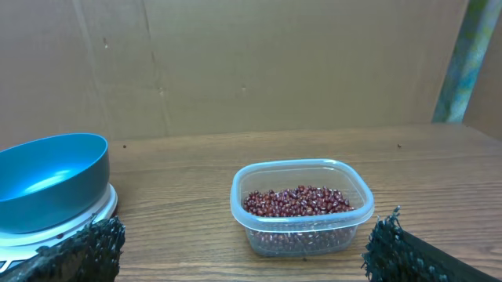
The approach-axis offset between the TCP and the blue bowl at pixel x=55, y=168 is 27.1 cm.
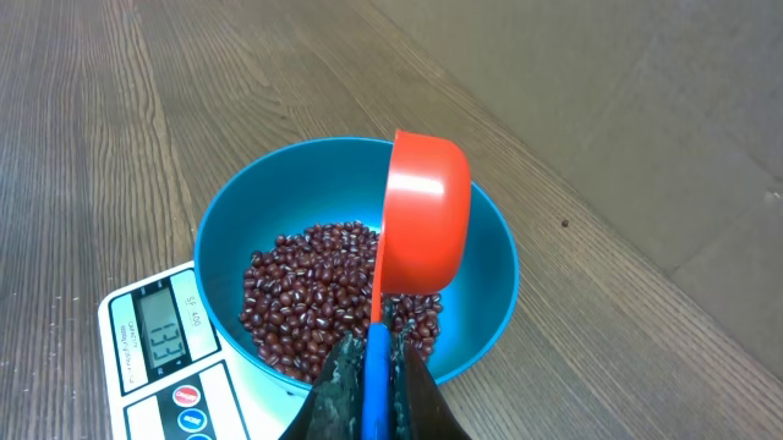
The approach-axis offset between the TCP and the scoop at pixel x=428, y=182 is 5.1 cm.
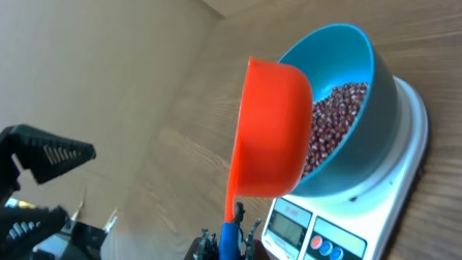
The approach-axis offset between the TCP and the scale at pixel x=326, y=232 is 18.4 cm.
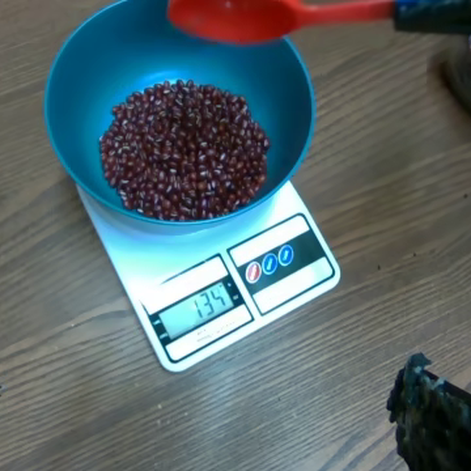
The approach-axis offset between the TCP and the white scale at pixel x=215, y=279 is 20.1 cm.
